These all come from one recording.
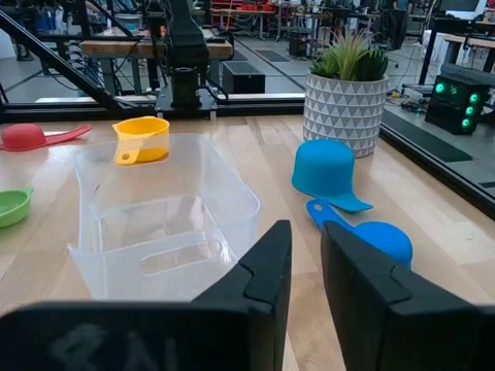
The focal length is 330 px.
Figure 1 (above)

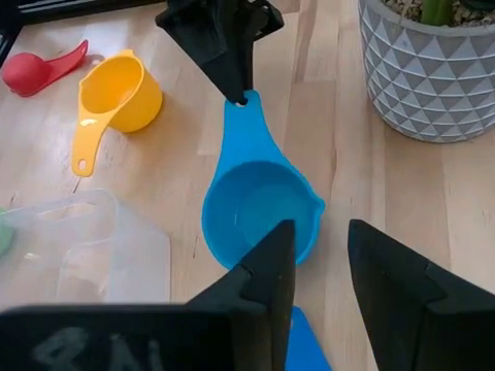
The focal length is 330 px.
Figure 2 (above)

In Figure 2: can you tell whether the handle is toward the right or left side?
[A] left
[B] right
A
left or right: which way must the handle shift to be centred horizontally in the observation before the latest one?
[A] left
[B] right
A
